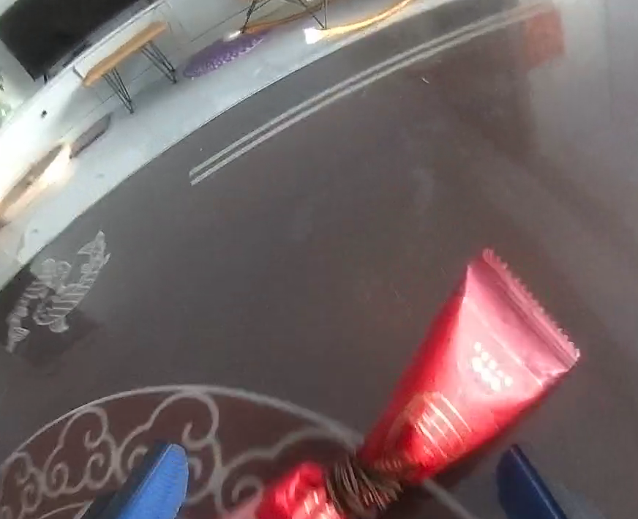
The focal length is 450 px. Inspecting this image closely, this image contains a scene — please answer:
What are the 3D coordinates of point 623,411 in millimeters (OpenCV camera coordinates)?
(94, 44, 111)

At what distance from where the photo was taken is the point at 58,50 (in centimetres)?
210.5

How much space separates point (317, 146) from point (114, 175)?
68.59 inches

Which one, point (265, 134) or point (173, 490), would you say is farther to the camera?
point (265, 134)

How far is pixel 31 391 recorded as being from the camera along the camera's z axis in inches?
9.39

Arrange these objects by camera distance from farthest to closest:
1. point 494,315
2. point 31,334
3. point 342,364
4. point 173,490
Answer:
1. point 31,334
2. point 342,364
3. point 494,315
4. point 173,490

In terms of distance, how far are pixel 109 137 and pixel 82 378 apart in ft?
7.10

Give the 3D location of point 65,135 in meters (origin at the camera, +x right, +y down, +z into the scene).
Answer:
(-1.472, -0.774, 2.279)

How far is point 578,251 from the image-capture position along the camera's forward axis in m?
0.15

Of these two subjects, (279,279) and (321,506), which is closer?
(321,506)

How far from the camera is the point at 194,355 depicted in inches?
7.77

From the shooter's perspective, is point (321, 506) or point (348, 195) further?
point (348, 195)

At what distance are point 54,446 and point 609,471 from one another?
25.6cm

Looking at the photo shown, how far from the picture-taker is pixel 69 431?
0.20 meters

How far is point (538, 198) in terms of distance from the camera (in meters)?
0.17

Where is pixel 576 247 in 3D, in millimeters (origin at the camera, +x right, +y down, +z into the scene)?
(98, -8, 153)

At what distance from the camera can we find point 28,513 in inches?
7.06

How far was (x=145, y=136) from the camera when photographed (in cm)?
183.1

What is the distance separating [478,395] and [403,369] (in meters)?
0.05

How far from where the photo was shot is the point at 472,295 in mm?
123

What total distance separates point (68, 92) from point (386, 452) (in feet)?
8.83

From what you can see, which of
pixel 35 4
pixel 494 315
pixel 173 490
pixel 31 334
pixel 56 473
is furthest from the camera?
pixel 35 4

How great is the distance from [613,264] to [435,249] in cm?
7.2
